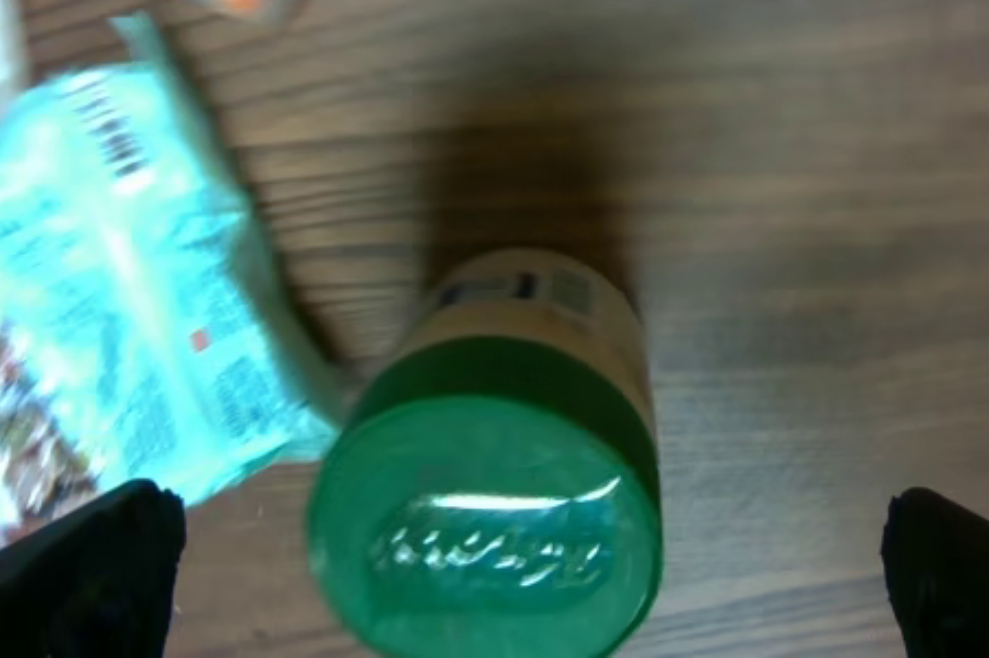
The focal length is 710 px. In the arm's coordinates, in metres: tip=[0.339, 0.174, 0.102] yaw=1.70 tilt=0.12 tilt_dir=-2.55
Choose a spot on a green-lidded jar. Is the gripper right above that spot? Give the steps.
Green-lidded jar: at (487, 556)
Spot straight below the gripper: (554, 416)
Gap right in the picture ≈ -0.011 m
Gap up in the picture ≈ -0.025 m
Picture right, in the arm's axes = (cos(yaw), sin(yaw)) = (cos(1.70), sin(1.70)) = (-0.129, 0.992)
Picture up, in the arm's axes = (-sin(yaw), cos(yaw)) = (-0.992, -0.129)
Move = gap right × picture right + gap up × picture up = -0.011 × (-0.129, 0.992) + (-0.025) × (-0.992, -0.129) = (0.026, -0.008) m
Target = tip + move = (0.339, 0.174) + (0.026, -0.008) = (0.365, 0.166) m
Distance to move = √(0.026² + (-0.008)²) = 0.027 m
Lined up (within 0.02 m)? 0.027 ≥ 0.02, so no
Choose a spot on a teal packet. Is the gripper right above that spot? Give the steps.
Teal packet: at (82, 205)
Spot straight below the gripper: (554, 416)
Gap right in the picture ≈ -0.124 m
Gap up in the picture ≈ 0.019 m
Picture right, in the arm's axes = (cos(yaw), sin(yaw)) = (cos(1.70), sin(1.70)) = (-0.129, 0.992)
Picture up, in the arm's axes = (-sin(yaw), cos(yaw)) = (-0.992, -0.129)
Move = gap right × picture right + gap up × picture up = -0.124 × (-0.129, 0.992) + 0.019 × (-0.992, -0.129) = (-0.003, -0.125) m
Target = tip + move = (0.339, 0.174) + (-0.003, -0.125) = (0.336, 0.049) m
Distance to move = √((-0.003)² + (-0.125)²) = 0.125 m
Lined up (within 0.02 m)? 0.125 ≥ 0.02, so no
